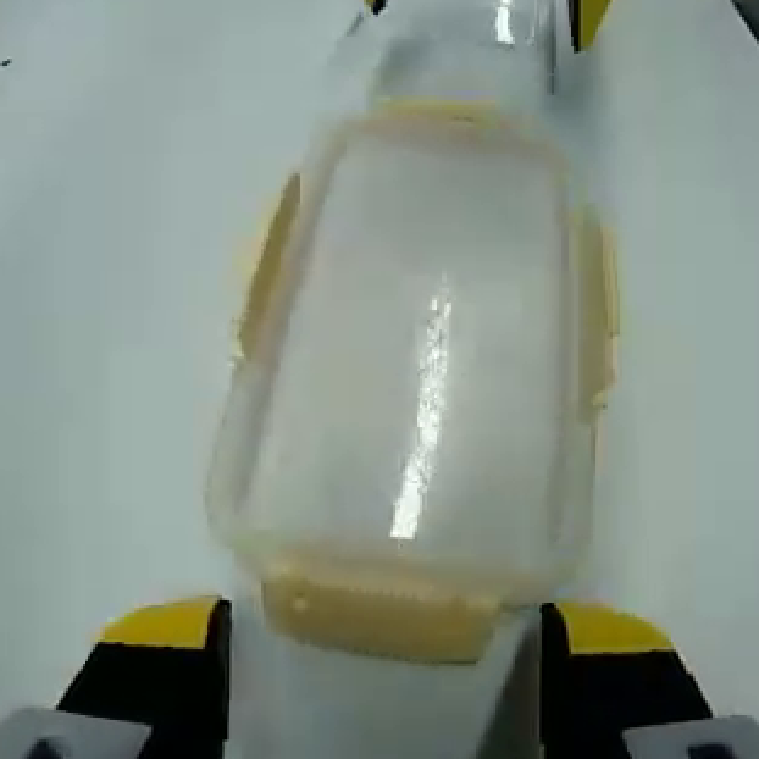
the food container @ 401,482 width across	118 millimeters
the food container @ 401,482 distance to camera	147 millimeters
